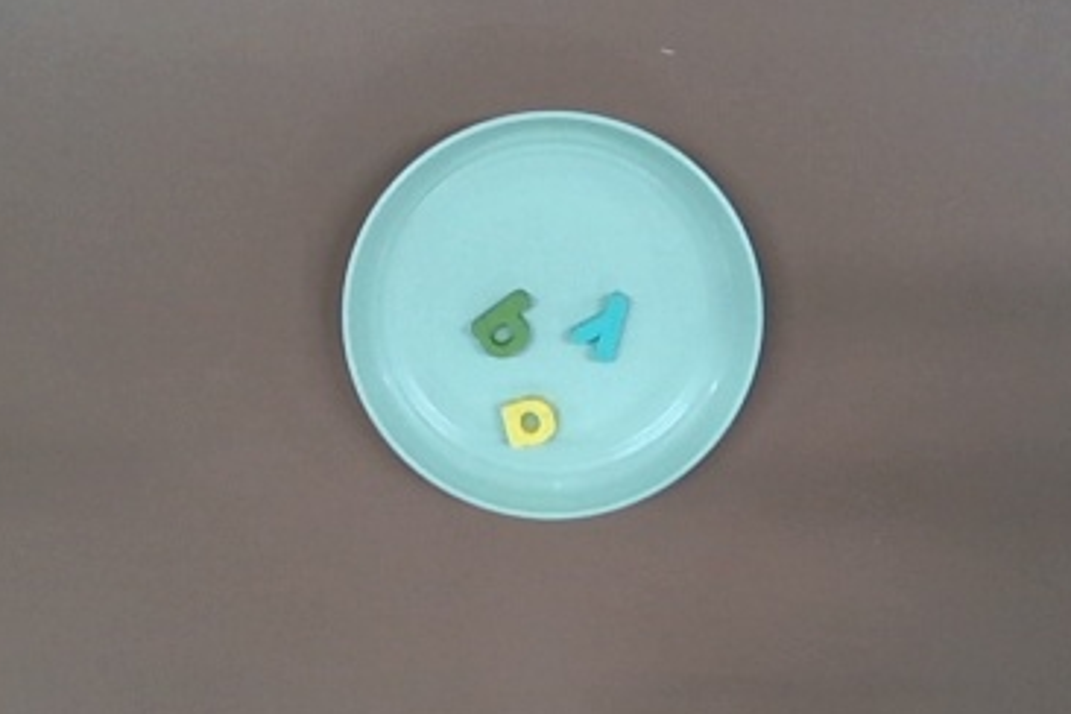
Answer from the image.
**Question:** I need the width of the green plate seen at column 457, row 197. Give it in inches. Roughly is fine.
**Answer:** Approx. 8 inches

